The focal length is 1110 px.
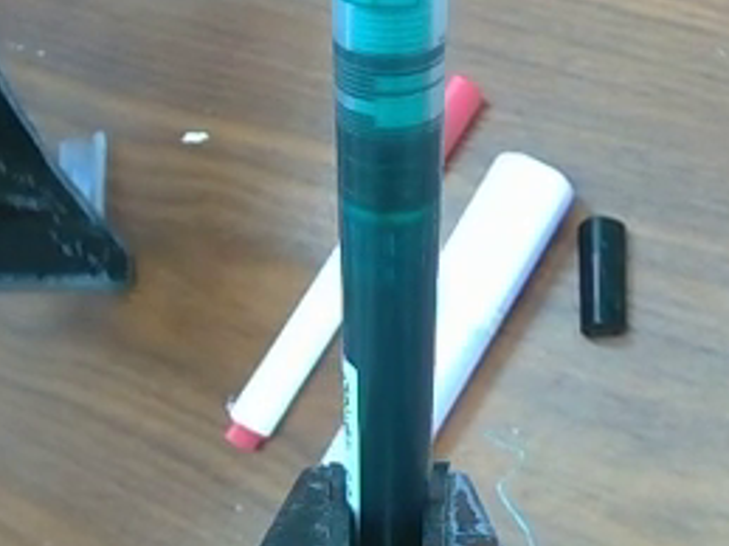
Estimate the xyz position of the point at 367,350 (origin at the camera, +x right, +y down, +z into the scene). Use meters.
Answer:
(0.000, 0.008, 0.110)

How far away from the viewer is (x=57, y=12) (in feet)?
1.29

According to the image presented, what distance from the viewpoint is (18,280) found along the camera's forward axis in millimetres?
306

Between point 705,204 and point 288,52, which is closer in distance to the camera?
point 705,204

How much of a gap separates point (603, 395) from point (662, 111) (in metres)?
0.08

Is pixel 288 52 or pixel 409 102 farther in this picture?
pixel 288 52

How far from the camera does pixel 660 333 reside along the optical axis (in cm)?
28.7

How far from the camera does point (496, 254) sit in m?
0.29

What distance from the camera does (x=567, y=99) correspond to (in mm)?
316

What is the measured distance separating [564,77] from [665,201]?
4.8 cm

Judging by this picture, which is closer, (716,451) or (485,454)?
(716,451)

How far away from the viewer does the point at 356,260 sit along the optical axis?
0.10 m

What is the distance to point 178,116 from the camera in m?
0.36

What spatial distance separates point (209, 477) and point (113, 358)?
51 mm

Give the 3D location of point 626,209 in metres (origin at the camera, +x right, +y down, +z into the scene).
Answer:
(0.071, -0.017, 0.301)

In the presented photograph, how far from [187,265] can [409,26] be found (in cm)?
25.9

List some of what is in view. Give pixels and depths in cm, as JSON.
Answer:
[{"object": "dark green pen", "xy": [389, 206], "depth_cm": 10.1}, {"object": "small black cap", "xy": [600, 274], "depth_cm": 28.8}]

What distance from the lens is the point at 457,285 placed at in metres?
0.29
